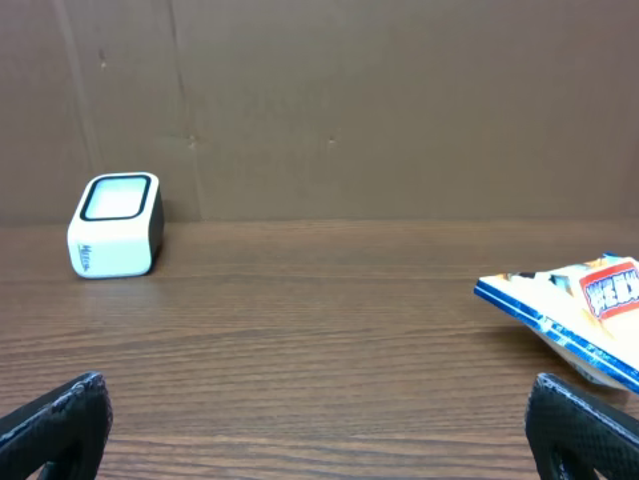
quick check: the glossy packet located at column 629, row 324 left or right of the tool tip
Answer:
right
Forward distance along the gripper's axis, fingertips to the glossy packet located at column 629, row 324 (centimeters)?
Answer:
23.1
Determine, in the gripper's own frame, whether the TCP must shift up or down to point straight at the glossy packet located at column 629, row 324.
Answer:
down
